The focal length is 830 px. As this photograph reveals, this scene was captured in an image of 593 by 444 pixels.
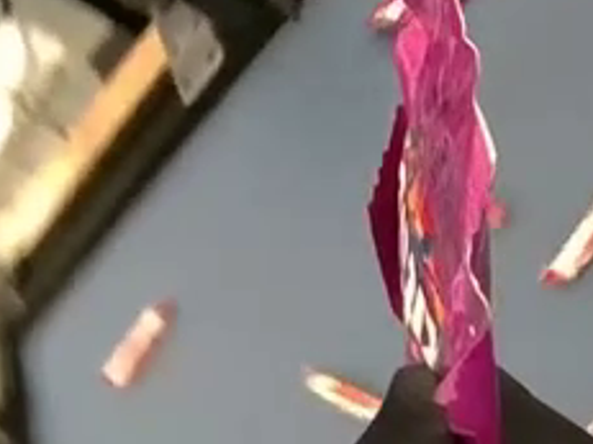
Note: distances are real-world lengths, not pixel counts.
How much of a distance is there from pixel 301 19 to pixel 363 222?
0.204 m

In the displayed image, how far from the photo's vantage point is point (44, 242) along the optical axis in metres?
0.788

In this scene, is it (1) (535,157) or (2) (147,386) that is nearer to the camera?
(1) (535,157)

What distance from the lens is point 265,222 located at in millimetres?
571

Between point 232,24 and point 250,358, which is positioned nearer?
point 250,358

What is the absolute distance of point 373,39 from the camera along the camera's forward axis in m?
0.557

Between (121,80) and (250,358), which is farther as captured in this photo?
(121,80)

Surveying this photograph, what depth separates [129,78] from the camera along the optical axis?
2.597 feet

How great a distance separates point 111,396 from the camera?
63.8cm

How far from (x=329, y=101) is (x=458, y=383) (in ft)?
1.610

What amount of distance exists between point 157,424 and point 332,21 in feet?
1.006

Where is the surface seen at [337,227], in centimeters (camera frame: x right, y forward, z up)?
(2.6, 51.5, -0.3)

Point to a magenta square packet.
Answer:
(432,183)

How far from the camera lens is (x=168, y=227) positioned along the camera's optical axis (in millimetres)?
662

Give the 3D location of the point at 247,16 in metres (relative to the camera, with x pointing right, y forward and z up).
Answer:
(-0.035, 0.643, 0.154)

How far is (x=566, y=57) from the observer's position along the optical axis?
1.405ft

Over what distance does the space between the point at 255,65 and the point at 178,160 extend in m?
0.101

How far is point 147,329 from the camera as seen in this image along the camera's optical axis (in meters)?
0.618
